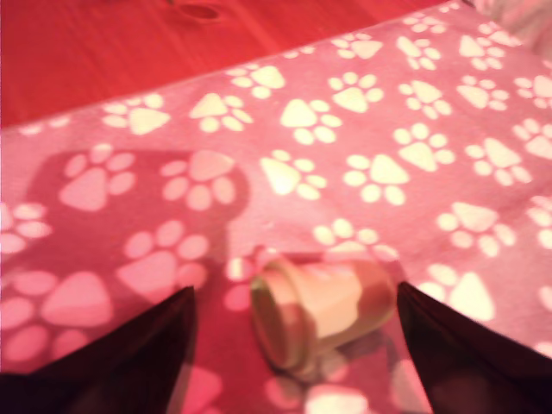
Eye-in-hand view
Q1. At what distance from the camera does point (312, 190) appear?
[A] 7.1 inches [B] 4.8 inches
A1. [A]

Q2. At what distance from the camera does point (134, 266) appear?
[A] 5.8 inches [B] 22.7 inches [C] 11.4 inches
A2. [A]

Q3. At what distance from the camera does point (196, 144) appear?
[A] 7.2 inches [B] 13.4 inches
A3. [A]

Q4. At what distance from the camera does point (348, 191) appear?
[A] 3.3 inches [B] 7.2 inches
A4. [B]

